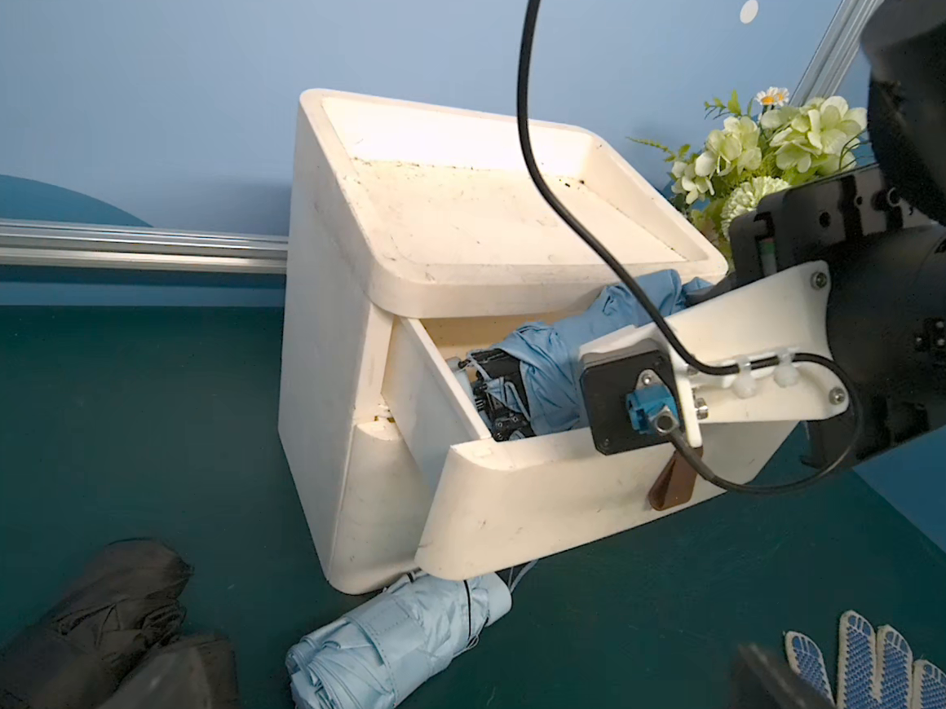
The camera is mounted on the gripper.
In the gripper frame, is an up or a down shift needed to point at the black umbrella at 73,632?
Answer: For pointing at the black umbrella at 73,632, the required vertical shift in the end effector's frame is down.
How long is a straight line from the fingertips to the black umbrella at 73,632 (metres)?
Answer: The straight-line distance between the gripper tips and the black umbrella at 73,632 is 0.29 m.
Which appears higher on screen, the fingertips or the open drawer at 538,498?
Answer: The open drawer at 538,498 is higher in the image.
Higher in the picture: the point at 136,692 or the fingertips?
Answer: In the picture, the fingertips appear higher than the point at 136,692.
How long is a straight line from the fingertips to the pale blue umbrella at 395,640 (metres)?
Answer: The straight-line distance between the gripper tips and the pale blue umbrella at 395,640 is 0.25 m.
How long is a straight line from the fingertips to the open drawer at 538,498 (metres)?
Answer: The straight-line distance between the gripper tips and the open drawer at 538,498 is 0.14 m.
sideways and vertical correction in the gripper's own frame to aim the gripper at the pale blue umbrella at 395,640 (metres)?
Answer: The in-plane displacement from the gripper axis to the pale blue umbrella at 395,640 amounts to 0.04 m to the left and 0.20 m down.
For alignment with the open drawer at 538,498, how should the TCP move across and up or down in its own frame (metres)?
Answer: Aligning the claw with the open drawer at 538,498 in the gripper's frame takes 0.03 m to the right and 0.07 m down.
